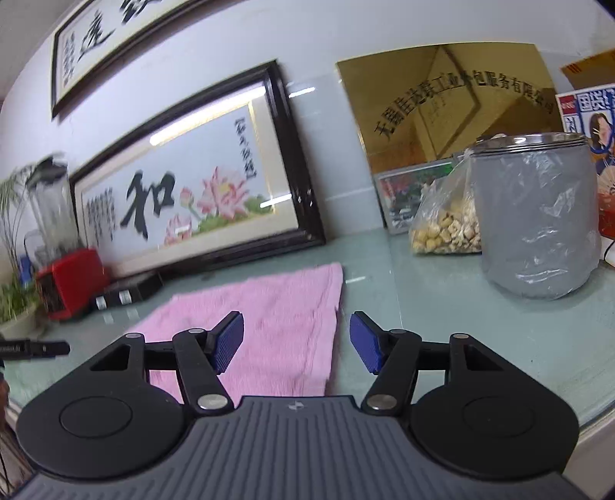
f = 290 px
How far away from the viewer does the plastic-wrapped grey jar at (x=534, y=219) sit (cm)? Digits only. 16.2
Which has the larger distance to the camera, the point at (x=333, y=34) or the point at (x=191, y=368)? point at (x=333, y=34)
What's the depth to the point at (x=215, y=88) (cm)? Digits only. 60.5
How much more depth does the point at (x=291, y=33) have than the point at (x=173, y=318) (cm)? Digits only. 16.3
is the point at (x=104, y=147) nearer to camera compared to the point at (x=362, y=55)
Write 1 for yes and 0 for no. 0
